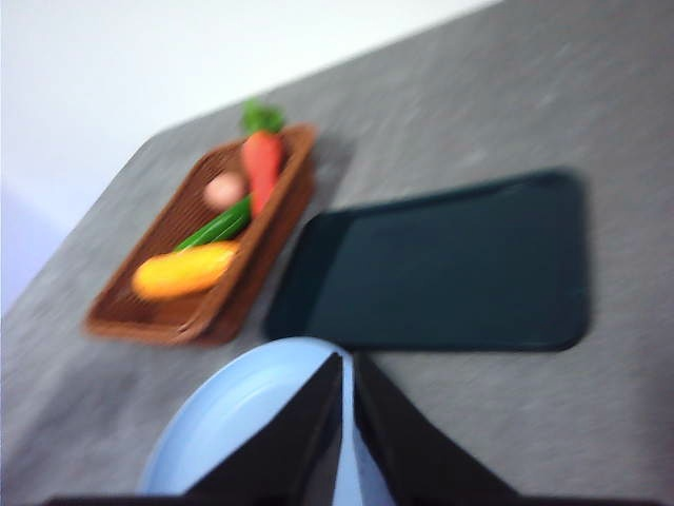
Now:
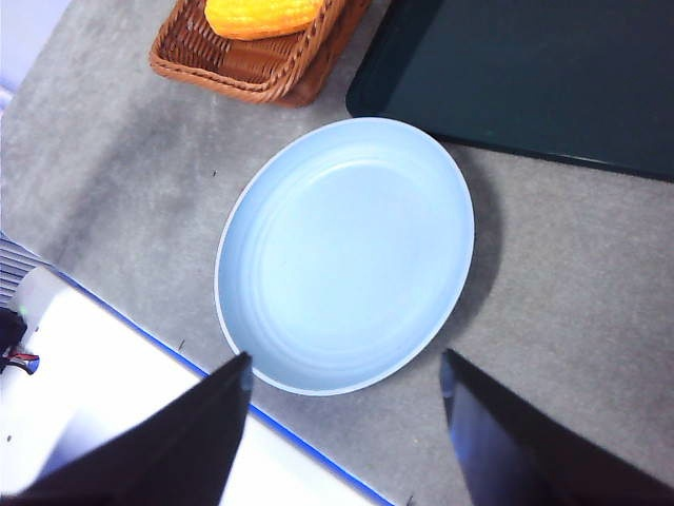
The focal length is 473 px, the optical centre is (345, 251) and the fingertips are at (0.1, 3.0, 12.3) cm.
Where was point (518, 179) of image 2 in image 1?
[416, 373]
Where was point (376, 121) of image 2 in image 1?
[284, 344]
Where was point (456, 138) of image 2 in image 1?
[365, 345]
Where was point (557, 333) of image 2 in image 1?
out of view
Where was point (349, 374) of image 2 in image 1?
out of view
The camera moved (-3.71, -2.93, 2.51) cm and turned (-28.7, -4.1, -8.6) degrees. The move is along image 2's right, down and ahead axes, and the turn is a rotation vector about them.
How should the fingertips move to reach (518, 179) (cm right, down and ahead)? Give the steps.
Same point in image 1: (416, 373)
Lens distortion: small
Corrected for the turn = (416, 373) rotated by (28.7, 4.1, 8.6) degrees = (450, 144)
Parallax in x = 450 - 518 = -68 px
Pixels from centre = 450 - 345 = 105 px
Depth = (focal length * move right - pixels from centre * move ahead) / parallax = (473 * (-3.71) - 105 * 2.51) / (-68) = (-1754.83 - 263.55) / (-68) = -2018.38 / (-68) = 29.7 cm
Right of the camera = (x - centre x) * depth / focal length = (518 - 345) * 29.7 / 473 = 10.9 cm
Down from the camera = (y - centre y) * depth / focal length = (179 - 251) * 29.7 / 473 = -4.5 cm
Offset = (right, down, depth) - fingertips = (10.9, -4.5, 29.7) - (0.1, 3.0, 12.3) = (10.8, -7.5, 17.4) cm
Is that point where the fingertips would close? no
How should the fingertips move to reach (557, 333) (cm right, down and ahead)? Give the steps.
Same point in image 1: out of view, so can't triangulate
Depth: about 26.2 cm
Right of the camera = (x - centre x) * depth / focal length = (557 - 345) * 26.2 / 473 = 11.7 cm
Down from the camera = (y - centre y) * depth / focal length = (333 - 251) * 26.2 / 473 = 4.5 cm
Offset = (right, down, depth) - fingertips = (11.7, 4.5, 26.2) - (0.1, 3.0, 12.3) = (11.6, 1.5, 13.9) cm
Is that point where the fingertips would close? no
